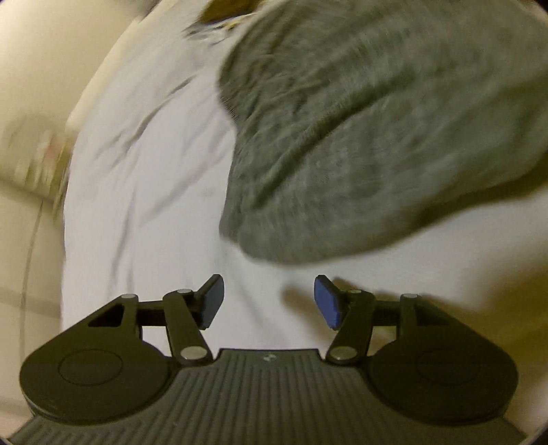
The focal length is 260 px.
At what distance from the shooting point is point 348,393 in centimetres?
4.7

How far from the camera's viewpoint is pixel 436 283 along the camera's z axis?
128 millimetres

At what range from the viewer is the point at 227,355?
6.1 cm

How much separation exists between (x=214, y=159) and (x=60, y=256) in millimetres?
1877

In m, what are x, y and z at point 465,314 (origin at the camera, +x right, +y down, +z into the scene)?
(0.115, 0.056, 0.111)

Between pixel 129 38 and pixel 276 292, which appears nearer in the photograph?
pixel 276 292

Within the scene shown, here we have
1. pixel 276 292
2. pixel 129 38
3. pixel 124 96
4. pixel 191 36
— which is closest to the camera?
pixel 276 292

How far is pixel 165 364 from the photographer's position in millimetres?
54

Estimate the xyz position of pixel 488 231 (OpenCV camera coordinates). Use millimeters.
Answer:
(133, 6, 114)

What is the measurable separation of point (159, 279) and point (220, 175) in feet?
0.515

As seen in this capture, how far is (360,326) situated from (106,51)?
1.759 metres

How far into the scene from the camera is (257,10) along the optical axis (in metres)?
0.405

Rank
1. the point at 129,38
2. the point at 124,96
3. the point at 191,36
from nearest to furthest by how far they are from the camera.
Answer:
the point at 191,36 < the point at 124,96 < the point at 129,38

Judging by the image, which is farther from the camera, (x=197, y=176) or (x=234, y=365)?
(x=197, y=176)

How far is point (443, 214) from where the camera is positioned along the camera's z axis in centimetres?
13.8

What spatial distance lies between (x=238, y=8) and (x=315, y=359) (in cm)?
66.2

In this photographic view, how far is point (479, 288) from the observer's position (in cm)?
11.0

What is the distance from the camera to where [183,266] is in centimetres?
27.7

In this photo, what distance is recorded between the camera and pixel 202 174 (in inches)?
12.35

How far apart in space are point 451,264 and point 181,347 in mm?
149

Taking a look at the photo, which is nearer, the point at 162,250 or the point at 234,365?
the point at 234,365

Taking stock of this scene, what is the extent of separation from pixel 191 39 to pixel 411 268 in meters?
0.700

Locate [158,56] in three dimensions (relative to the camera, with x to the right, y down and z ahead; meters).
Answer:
(-0.359, -0.514, 0.603)
